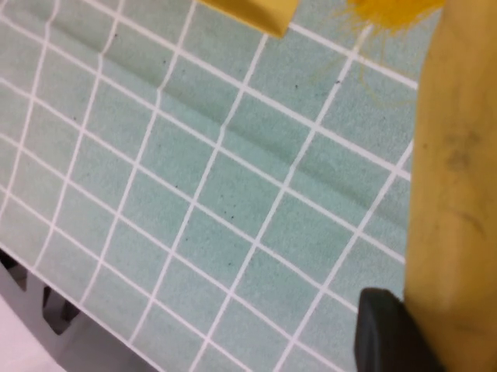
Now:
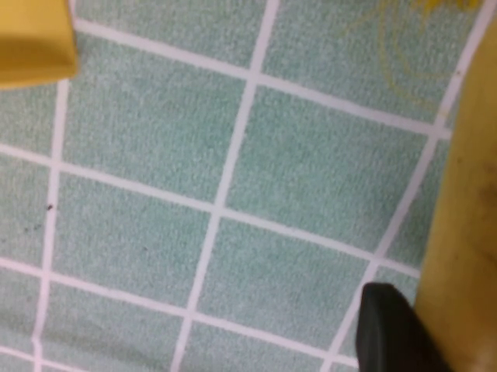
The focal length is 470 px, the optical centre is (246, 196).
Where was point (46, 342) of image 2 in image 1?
[294, 175]
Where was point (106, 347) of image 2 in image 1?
[332, 185]
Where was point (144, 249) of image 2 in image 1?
[383, 118]
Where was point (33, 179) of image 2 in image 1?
[333, 63]
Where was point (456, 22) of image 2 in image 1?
out of view
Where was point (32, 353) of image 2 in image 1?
[282, 182]
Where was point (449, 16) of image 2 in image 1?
out of view
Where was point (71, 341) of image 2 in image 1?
[311, 177]
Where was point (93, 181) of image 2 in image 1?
[368, 69]
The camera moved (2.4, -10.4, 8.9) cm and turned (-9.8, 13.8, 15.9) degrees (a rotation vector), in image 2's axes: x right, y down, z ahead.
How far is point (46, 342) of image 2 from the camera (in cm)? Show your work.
Same point in image 1: (294, 175)
Lens distortion: small
Corrected for the turn = (294, 175) rotated by (9.8, -13.8, -15.9) degrees = (162, 96)
Shift in y = 96 - 342 = -246 px
Pixels from centre = 96 - 196 = -100 px
Depth = (focal length * move down - pixels from centre * move ahead) / shift = (470 * (-10.4) - (-100) * 8.9) / (-246) = (-4888 - (-890)) / (-246) = -3998 / (-246) = 16.3 cm
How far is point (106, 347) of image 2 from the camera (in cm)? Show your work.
Same point in image 1: (332, 185)
Lens distortion: small
Corrected for the turn = (332, 185) rotated by (9.8, -13.8, -15.9) degrees = (202, 97)
Shift in y = 97 - 347 = -250 px
Pixels from centre = 97 - 196 = -99 px
Depth = (focal length * move down - pixels from centre * move ahead) / shift = (470 * (-10.4) - (-99) * 8.9) / (-250) = (-4888 - (-881.1)) / (-250) = -4006.9 / (-250) = 16.0 cm
